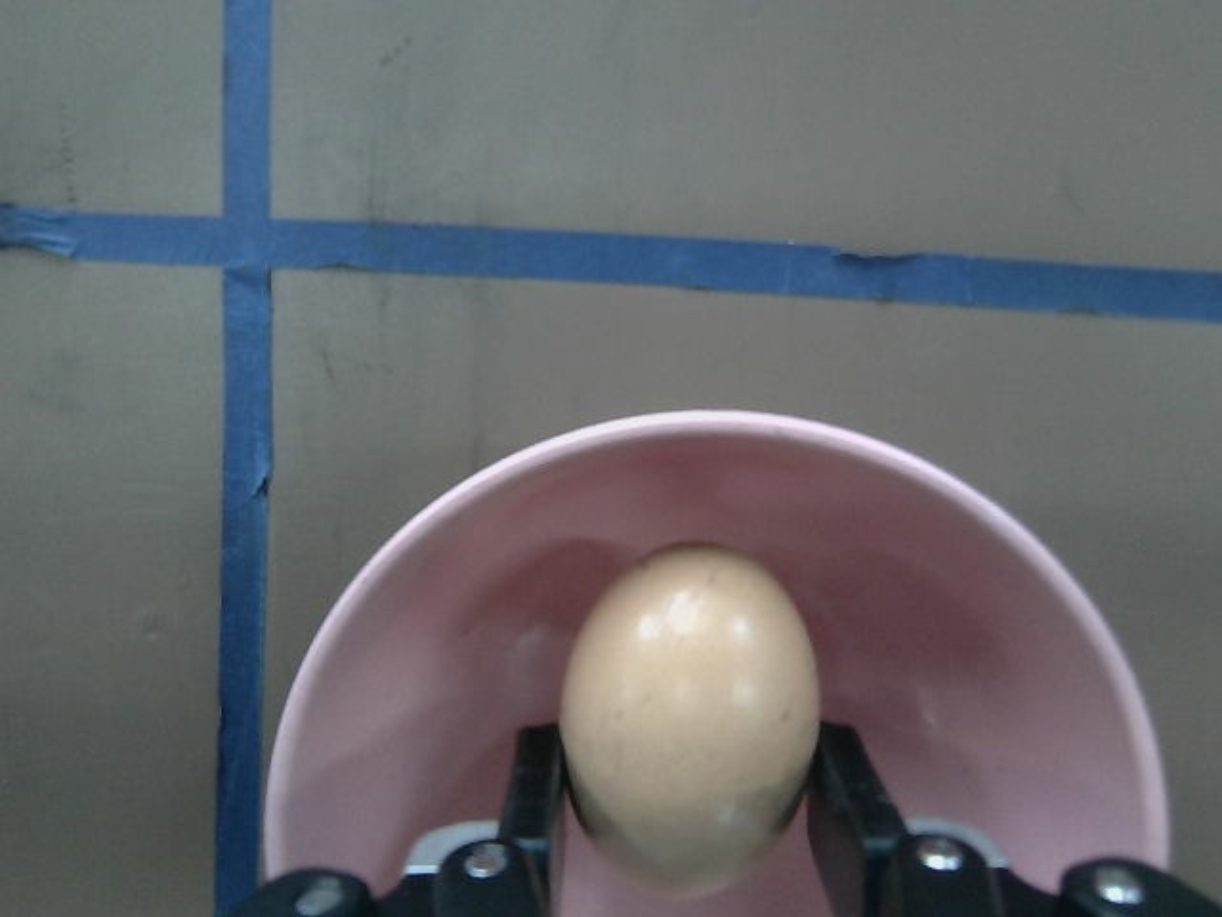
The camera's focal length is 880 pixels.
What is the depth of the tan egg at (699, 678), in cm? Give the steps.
True size ≈ 5.4 cm
Edges: (639, 873), (738, 556)
Size in the image = sqrt((738 - 639)^2 + (873 - 556)^2) = 332 px
Depth = focal length * true size / size in the image = 880 * 5.4 / 332 = 14.3 cm
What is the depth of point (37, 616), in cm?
19.3
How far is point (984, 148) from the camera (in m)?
0.174
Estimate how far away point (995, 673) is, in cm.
14.8
